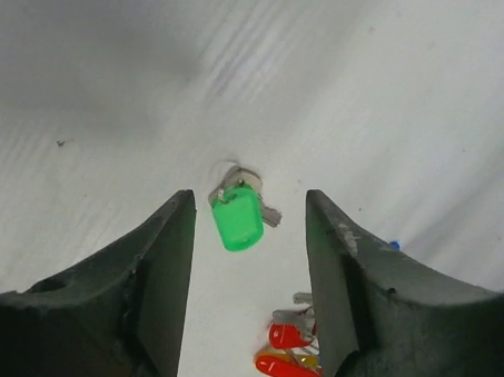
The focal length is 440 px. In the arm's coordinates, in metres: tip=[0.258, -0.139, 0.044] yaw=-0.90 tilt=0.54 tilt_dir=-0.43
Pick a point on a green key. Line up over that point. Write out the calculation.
Green key: pixel (237, 215)
Spot straight below the gripper: (204, 142)
Error right in the picture ~ 0.011 m
Error up in the picture ~ -0.042 m
Picture right, in the arm's axes = (cos(yaw), sin(yaw)) = (cos(-0.90), sin(-0.90)) = (0.622, -0.783)
Picture up, in the arm's axes = (-sin(yaw), cos(yaw)) = (0.783, 0.622)
Move = error right * picture right + error up * picture up = 0.011 * (0.622, -0.783) + (-0.042) * (0.783, 0.622) = (-0.026, -0.035) m
New position = tip + move = (0.258, -0.139) + (-0.026, -0.035) = (0.232, -0.174) m
Distance to move = sqrt((-0.026)**2 + (-0.035)**2) = 0.044 m
Lined up before the move (within 0.02 m)? 0.044 >= 0.02, so no
